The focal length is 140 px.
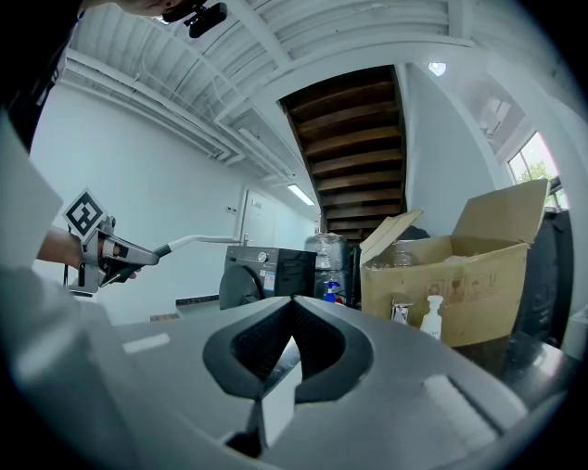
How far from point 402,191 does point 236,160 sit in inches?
97.13

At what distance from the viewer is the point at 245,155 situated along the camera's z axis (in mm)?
1881

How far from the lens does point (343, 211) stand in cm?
215.7

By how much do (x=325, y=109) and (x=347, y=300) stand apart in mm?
2102

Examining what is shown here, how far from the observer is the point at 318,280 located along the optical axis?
1.440m

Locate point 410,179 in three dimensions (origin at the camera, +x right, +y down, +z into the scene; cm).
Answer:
(162.9, -77.1, 154.4)

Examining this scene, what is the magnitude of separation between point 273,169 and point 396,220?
235.4cm

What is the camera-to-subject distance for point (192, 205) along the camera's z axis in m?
1.676

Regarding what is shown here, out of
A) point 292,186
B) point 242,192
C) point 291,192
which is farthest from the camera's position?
point 291,192

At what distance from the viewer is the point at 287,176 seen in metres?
2.562

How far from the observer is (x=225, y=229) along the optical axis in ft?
7.074

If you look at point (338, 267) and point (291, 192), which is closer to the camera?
point (338, 267)

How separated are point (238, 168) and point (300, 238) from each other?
2.581 metres

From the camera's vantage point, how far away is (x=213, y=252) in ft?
6.415

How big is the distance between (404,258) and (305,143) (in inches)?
66.95

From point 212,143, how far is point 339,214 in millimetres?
2177

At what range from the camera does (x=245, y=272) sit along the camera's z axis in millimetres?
843

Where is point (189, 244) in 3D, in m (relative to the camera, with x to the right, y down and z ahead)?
(-1.410, 0.132, 1.648)

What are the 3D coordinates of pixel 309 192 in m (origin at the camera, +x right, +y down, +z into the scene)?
(0.407, -1.136, 3.620)

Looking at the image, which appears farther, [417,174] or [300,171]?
[300,171]

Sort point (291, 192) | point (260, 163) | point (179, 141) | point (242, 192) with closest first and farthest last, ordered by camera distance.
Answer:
1. point (179, 141)
2. point (260, 163)
3. point (242, 192)
4. point (291, 192)

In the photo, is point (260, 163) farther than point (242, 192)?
No

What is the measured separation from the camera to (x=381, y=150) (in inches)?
53.08
